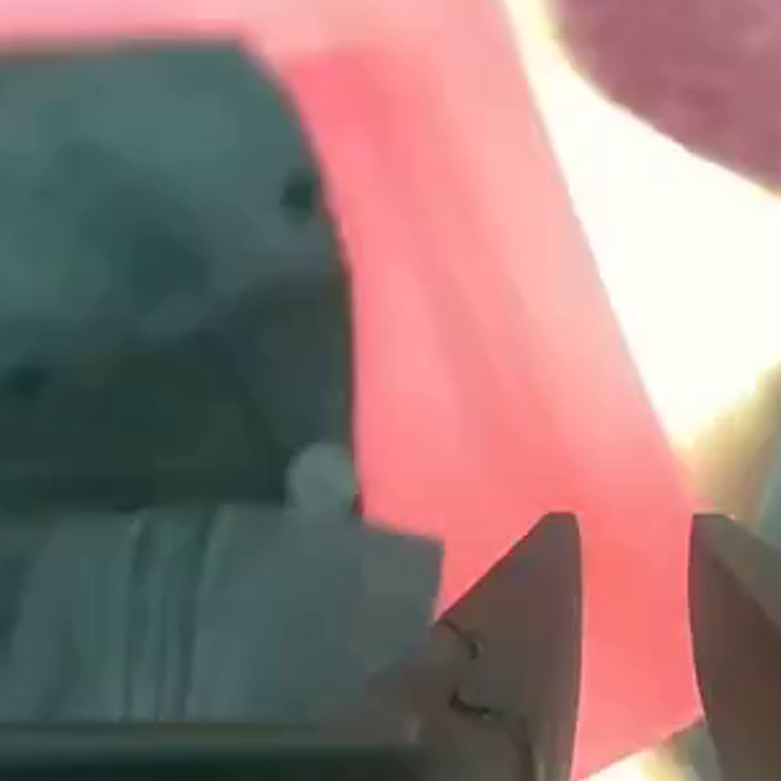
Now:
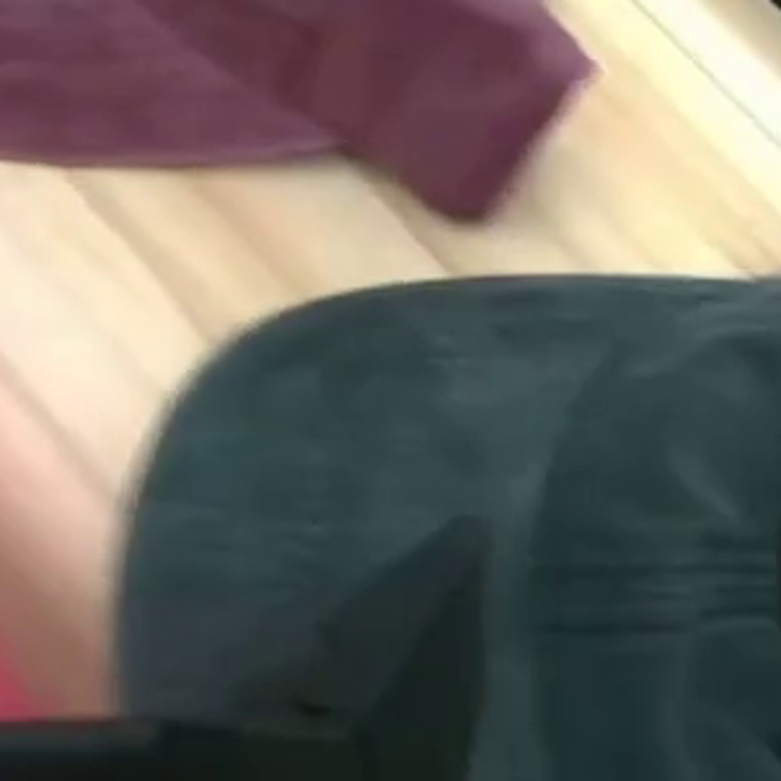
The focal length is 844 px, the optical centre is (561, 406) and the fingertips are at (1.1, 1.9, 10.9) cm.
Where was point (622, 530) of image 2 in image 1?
out of view
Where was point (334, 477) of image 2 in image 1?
out of view
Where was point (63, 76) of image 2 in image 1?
[742, 96]
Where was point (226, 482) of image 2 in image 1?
out of view
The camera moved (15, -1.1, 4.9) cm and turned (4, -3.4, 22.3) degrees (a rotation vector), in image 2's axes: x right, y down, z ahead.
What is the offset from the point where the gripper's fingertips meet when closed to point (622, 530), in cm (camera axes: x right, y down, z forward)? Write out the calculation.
Match in image 1: out of view, so can't triangulate
Estimated depth ≈ 17.1 cm
Right of the camera = (x − centre x) × depth / focal length = (622 − 561) × 17.1 / 844 = 1.2 cm
Down from the camera = (y − centre y) × depth / focal length = (530 − 406) × 17.1 / 844 = 2.5 cm
Offset = (right, down, depth) − fingertips = (1.2, 2.5, 17.1) − (1.1, 1.9, 10.9) = (0.1, 0.6, 6.2) cm
Between the fingers? no
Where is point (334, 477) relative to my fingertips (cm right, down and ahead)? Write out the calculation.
Match in image 1: out of view, so can't triangulate
Estimated depth ≈ 17.6 cm
Right of the camera = (x − centre x) × depth / focal length = (334 − 561) × 17.6 / 844 = -4.7 cm
Down from the camera = (y − centre y) × depth / focal length = (477 − 406) × 17.6 / 844 = 1.5 cm
Offset = (right, down, depth) − fingertips = (-4.7, 1.5, 17.6) − (1.1, 1.9, 10.9) = (-5.8, -0.4, 6.7) cm
Between the fingers? no
